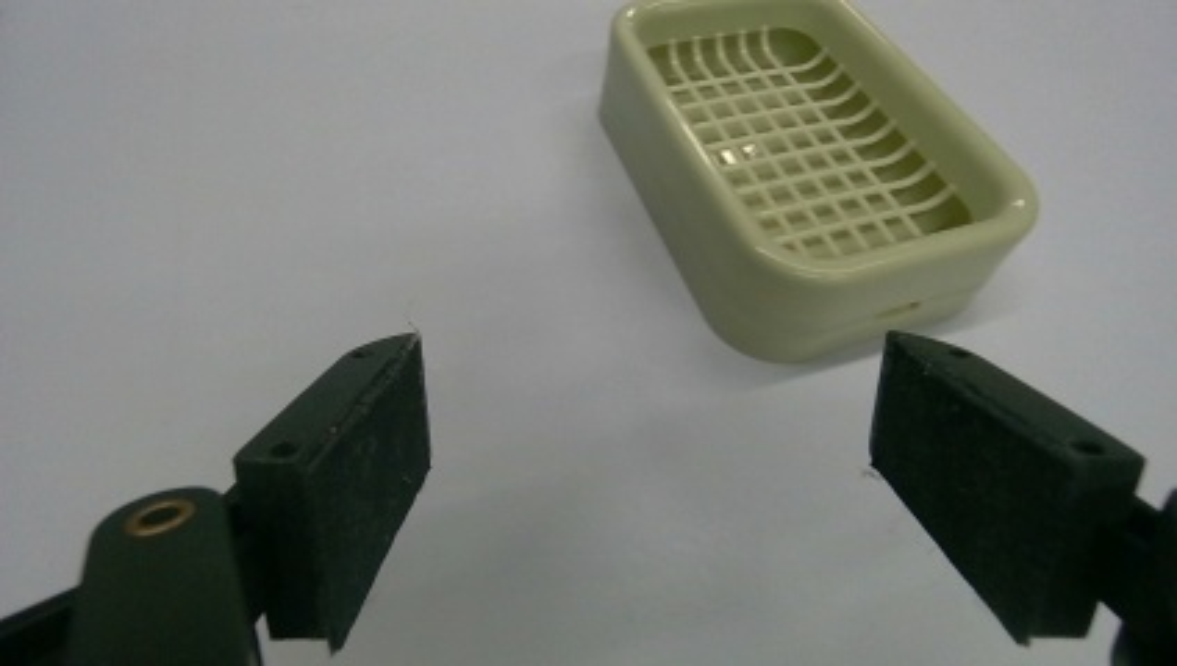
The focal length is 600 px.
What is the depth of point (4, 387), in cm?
14.4
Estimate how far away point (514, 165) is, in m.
0.196
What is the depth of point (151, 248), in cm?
16.9
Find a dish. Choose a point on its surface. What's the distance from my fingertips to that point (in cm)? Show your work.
Where the fingertips would meet: at (640, 373), depth ≈ 11.4 cm
Dish: at (811, 167), depth ≈ 17.8 cm
Forward = object depth − fingertip depth = 17.8 − 11.4 = 6.4 cm
Right of the fingertips ≈ 5.7 cm
Down from the fingertips ≈ -5.7 cm
Distance = √(forward² + right² + down²) = √(6.4² + 5.7² + (-5.7)²) = 10.3 cm
